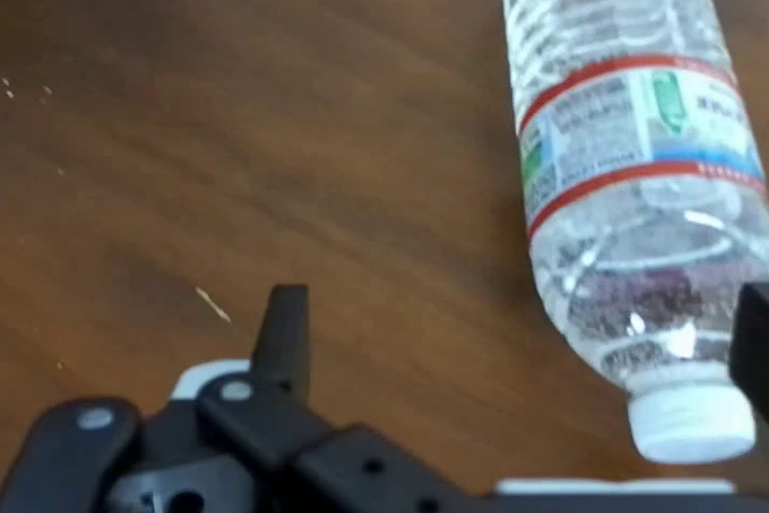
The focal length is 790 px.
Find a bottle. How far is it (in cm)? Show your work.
Position in the image: (654, 228)
Opposite edges: (523, 190), (747, 123)
Apparent span = sqrt((747 - 523)^2 + (190 - 123)^2) = 234 px
Real span ≈ 6.0 cm
Distance from the camera = focal length * real span / apparent span = 790 * 6.0 / 234 = 20.3 cm
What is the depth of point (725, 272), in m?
0.186
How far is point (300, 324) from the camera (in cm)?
13.9
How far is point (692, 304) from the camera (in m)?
0.186
